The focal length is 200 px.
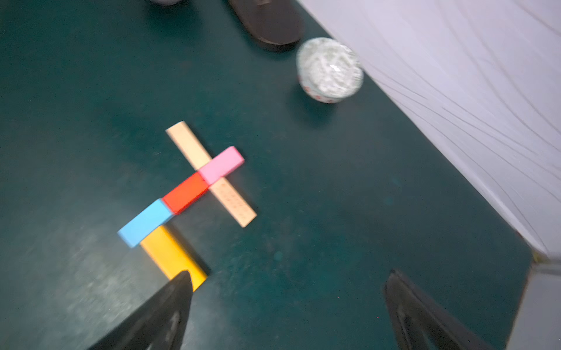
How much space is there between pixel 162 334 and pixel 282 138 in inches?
12.21

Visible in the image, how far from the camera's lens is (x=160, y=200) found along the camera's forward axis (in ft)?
0.910

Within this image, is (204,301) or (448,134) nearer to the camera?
(204,301)

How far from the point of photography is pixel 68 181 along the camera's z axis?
0.270 m

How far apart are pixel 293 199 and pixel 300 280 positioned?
116mm

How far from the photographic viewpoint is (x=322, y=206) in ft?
1.128

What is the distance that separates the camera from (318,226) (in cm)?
33.2

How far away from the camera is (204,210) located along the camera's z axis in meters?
0.299

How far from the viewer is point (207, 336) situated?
0.850 ft

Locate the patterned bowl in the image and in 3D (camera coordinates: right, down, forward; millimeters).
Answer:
[329, 69], at (89, -183, 374)

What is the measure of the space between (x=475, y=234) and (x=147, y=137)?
0.640 meters

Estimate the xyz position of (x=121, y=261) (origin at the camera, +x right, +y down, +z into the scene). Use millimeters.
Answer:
(-213, 111, 260)

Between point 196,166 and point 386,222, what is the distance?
34.3 centimetres

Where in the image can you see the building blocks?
[185, 193]

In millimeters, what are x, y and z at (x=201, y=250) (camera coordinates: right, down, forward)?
(-118, 105, 284)

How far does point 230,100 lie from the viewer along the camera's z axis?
359mm

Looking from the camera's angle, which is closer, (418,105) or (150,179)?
(150,179)

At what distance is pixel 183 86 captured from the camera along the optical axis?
1.135 ft

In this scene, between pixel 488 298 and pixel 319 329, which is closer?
pixel 319 329
